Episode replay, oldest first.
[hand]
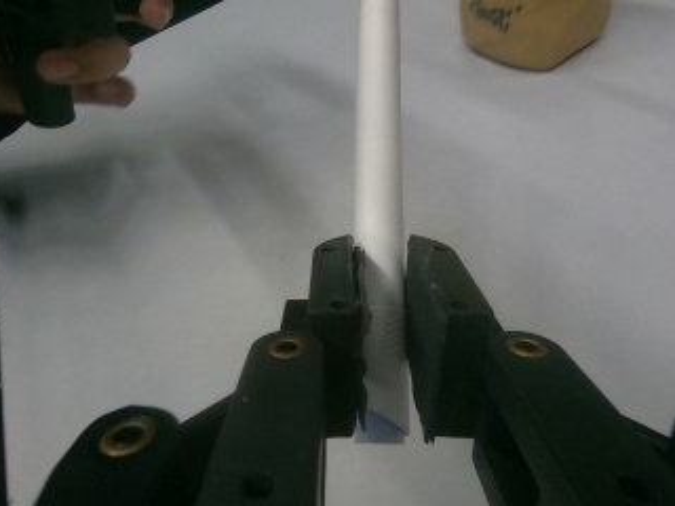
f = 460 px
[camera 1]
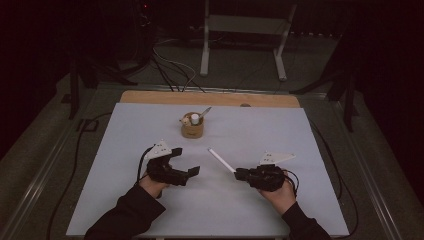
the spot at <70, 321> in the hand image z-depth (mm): 239
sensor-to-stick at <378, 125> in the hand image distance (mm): 98
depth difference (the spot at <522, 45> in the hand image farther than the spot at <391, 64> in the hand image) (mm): 152
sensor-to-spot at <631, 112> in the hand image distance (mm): 230
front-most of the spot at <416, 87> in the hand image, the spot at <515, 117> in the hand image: spot at <515, 117> in the hand image
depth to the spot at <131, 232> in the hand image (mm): 273
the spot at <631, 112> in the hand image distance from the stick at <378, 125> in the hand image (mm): 197
